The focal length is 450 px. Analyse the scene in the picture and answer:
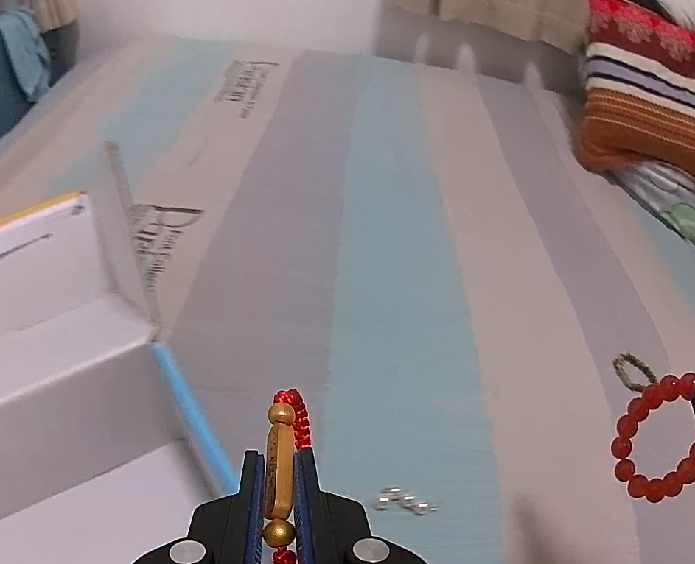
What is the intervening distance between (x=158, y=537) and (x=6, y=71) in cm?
105.6

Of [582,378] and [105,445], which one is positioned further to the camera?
[582,378]

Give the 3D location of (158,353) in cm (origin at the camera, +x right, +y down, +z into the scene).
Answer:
(-10.9, 4.0, 24.4)

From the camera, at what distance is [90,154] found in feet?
2.166

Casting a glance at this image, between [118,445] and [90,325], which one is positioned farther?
[90,325]

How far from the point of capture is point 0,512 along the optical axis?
0.765ft

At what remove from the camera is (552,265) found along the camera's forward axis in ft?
1.893

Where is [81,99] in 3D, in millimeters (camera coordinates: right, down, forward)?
(-538, -417, 793)

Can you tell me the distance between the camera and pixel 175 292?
445 mm

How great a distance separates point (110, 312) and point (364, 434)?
231mm

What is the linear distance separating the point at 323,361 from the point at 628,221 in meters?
0.679

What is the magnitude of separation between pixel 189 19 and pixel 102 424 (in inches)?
43.96

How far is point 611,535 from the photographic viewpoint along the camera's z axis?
30.2cm

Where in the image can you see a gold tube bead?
[280, 480]

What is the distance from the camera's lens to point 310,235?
54.5 centimetres

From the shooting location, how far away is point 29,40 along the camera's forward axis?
2.602 feet

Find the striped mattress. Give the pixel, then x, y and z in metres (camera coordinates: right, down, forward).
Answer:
[427,243], at (0.101, -0.050, 0.563)

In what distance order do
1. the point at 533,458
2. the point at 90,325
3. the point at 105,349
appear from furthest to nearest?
the point at 533,458 → the point at 90,325 → the point at 105,349

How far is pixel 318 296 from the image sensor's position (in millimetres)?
465
